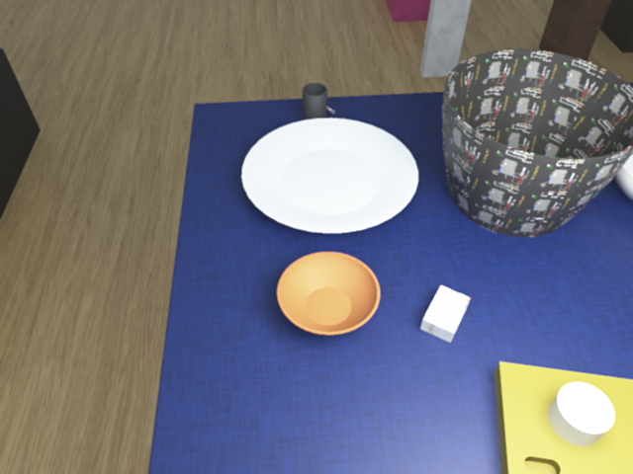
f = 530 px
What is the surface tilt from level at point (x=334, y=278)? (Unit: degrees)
38
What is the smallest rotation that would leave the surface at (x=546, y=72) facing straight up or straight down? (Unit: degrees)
82
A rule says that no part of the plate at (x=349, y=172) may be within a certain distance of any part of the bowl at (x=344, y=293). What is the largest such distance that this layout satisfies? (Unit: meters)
0.040
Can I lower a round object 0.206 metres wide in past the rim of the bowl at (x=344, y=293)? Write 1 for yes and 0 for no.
0
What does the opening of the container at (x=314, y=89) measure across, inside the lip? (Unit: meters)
0.034
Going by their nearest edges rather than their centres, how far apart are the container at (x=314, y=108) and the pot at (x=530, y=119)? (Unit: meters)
0.202
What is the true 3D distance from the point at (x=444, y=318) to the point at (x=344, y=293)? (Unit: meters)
0.117
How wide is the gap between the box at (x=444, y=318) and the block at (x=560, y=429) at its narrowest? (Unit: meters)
0.054
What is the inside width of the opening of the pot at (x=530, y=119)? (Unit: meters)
0.229
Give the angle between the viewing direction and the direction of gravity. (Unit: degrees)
43
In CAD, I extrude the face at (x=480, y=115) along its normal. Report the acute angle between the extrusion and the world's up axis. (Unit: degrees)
76
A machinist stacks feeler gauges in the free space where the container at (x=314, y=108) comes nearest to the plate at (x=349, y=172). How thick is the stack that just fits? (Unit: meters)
0.014
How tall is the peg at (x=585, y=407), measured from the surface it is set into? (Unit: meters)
0.029
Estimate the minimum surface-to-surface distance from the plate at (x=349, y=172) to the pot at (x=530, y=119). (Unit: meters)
0.038
